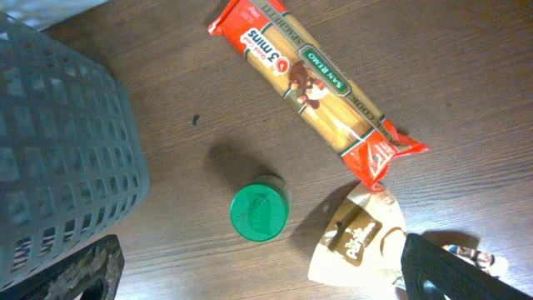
Lining the jaws up with the brown packet at pixel (356, 258) requires a translation of 4.4 inches right and 7.5 inches down.
